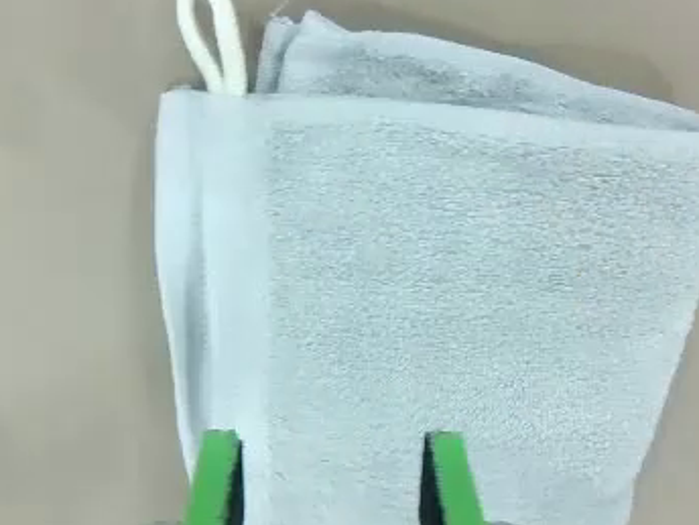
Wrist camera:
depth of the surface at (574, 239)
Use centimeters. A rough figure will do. Around 23 cm.
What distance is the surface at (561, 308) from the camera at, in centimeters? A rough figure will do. 24 cm from the camera.
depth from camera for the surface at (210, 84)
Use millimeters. Depth: 215 mm.
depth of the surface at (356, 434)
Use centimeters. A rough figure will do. 24 cm.
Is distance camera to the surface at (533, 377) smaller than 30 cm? Yep.
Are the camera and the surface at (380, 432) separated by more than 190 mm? Yep.
